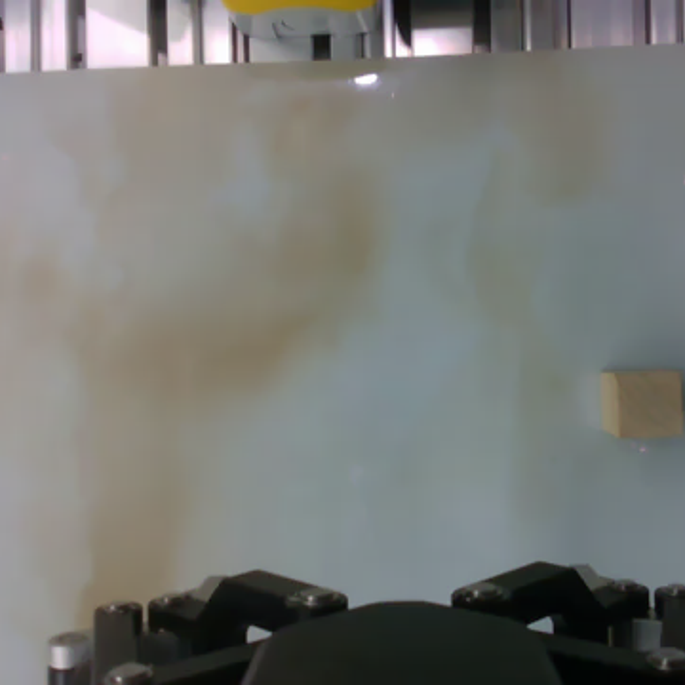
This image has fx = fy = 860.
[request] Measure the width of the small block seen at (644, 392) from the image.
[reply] The estimated width of the small block seen at (644, 392) is 3.6 centimetres.
